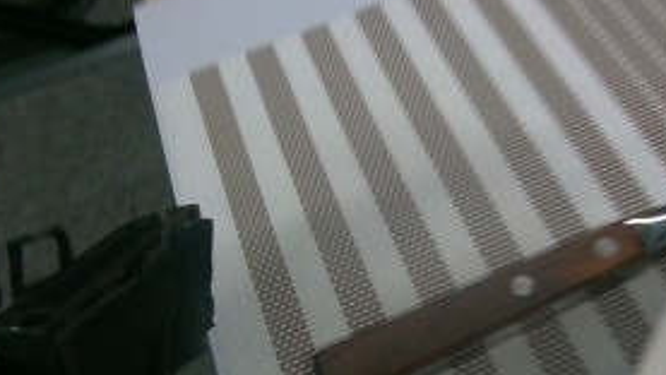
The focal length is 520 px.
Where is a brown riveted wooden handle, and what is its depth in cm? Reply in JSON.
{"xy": [393, 349], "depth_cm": 14.4}
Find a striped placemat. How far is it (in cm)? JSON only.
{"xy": [530, 97], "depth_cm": 18.3}
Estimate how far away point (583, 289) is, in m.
0.152
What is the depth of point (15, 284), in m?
0.847
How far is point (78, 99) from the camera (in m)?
1.006
